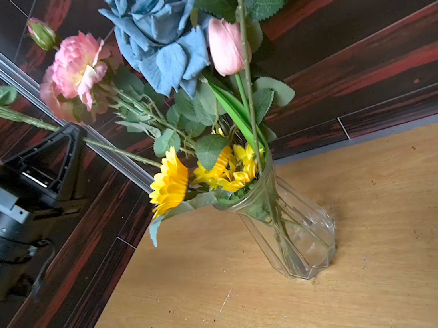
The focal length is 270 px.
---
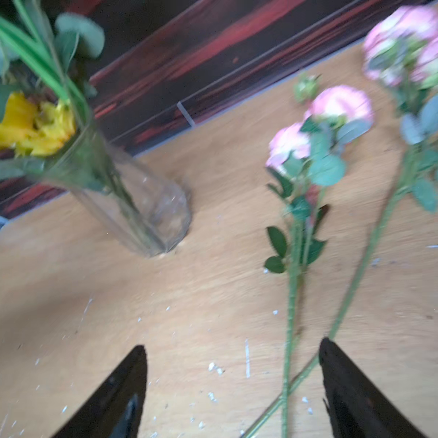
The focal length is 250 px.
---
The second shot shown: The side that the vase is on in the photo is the left.
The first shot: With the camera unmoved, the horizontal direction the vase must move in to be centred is left.
